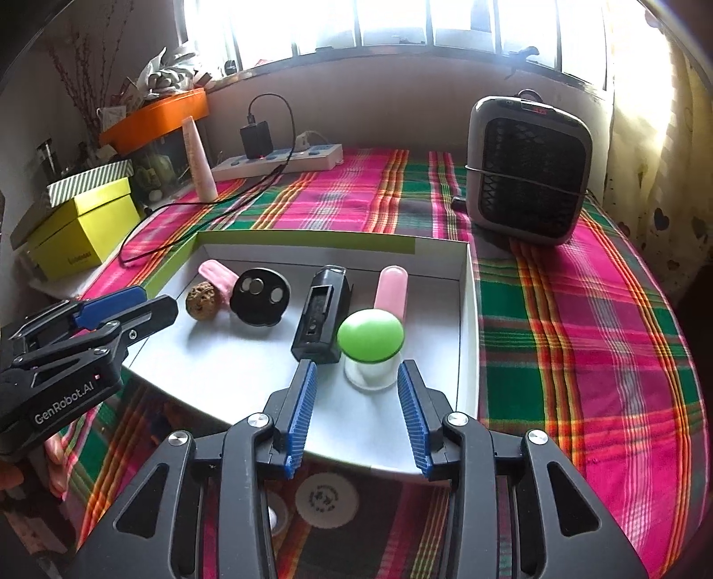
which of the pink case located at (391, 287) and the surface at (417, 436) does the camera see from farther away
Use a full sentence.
Of the pair the pink case located at (391, 287) and the surface at (417, 436), the one farther out is the pink case located at (391, 287).
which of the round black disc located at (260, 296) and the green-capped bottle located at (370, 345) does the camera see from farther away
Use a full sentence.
Of the pair the round black disc located at (260, 296) and the green-capped bottle located at (370, 345), the one farther out is the round black disc.
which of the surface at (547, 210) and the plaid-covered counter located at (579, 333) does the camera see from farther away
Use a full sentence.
Of the pair the surface at (547, 210) and the plaid-covered counter located at (579, 333), the one farther out is the surface at (547, 210).
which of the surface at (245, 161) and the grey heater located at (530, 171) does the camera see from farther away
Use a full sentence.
Of the pair the surface at (245, 161) and the grey heater located at (530, 171), the one farther out is the surface at (245, 161).
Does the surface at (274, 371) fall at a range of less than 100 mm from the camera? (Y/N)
N
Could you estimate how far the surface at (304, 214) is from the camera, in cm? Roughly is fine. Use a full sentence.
The surface at (304, 214) is at a depth of 29 cm.
